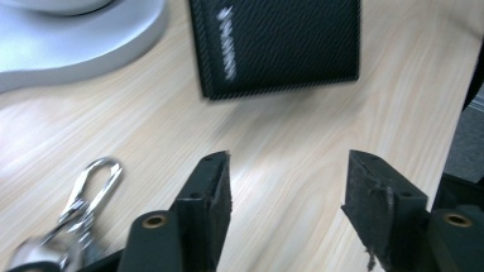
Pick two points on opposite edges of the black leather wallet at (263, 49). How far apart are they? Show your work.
Physical span ~ 9.6 cm
Endpoints: (196, 49), (358, 49)
Span in pixels = 358 - 196 = 162 px
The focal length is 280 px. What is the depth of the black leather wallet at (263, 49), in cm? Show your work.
Distance = focal length * physical span / span in pixels = 280 * 9.6 / 162 = 16.6 cm
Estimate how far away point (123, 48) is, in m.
0.22
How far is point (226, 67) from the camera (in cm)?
14.7
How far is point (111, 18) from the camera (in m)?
0.23
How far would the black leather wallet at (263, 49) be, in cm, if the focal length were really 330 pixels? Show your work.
Distance = focal length * physical span / span in pixels = 330 * 9.6 / 162 = 19.6 cm
